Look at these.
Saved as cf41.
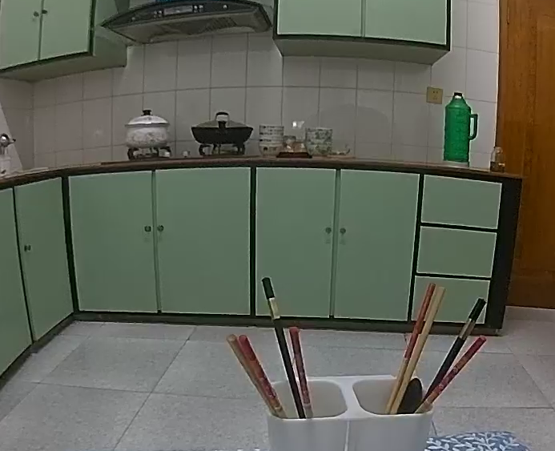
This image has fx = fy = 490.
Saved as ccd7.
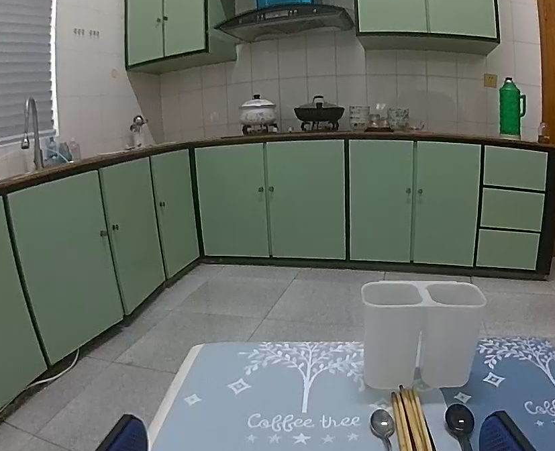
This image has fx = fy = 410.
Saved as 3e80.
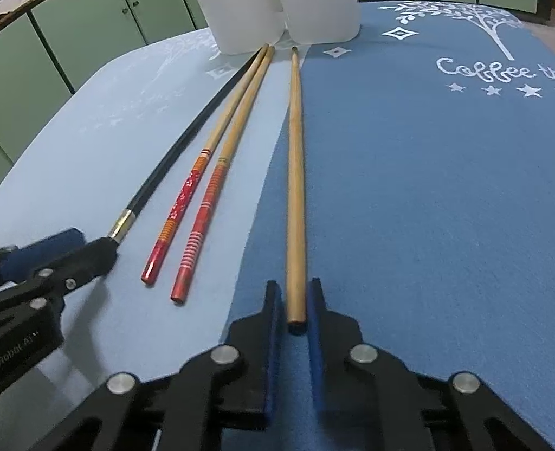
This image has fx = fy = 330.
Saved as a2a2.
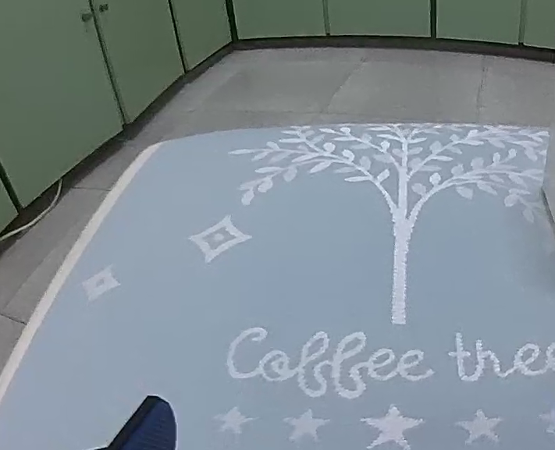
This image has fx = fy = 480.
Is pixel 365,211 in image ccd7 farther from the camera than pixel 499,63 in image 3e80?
yep
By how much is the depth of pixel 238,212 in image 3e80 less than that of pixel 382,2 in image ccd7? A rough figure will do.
184cm
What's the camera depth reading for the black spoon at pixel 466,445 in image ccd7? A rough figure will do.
approximately 35cm
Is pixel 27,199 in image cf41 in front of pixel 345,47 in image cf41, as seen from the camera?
yep
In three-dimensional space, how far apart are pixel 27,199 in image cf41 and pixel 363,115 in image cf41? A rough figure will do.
approximately 172cm
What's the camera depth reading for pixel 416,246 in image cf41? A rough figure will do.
approximately 214cm
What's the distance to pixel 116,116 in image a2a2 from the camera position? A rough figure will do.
approximately 153cm
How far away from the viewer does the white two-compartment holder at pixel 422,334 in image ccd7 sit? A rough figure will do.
approximately 46cm
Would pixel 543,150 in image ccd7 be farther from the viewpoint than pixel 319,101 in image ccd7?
nope
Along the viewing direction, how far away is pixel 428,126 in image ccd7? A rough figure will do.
approximately 252cm
